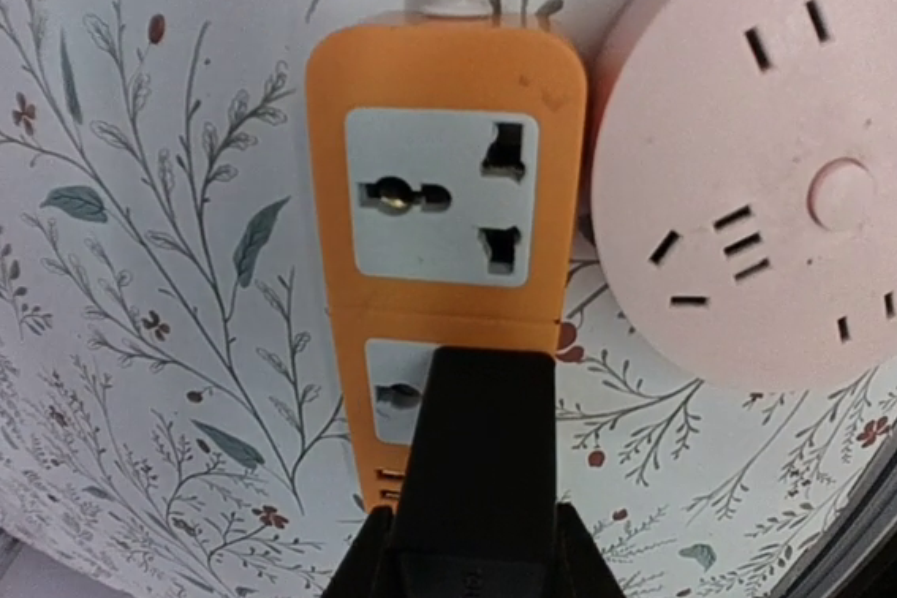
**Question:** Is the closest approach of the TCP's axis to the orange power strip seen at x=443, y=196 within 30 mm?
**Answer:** No

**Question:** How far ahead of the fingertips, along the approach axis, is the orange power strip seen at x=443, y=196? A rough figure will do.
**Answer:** Looks like 1 in.

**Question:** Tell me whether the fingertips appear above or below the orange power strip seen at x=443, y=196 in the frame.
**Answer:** In the frame, the fingertips are below the orange power strip seen at x=443, y=196.

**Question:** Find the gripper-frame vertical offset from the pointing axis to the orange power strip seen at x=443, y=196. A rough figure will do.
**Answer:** Go 2 in up.

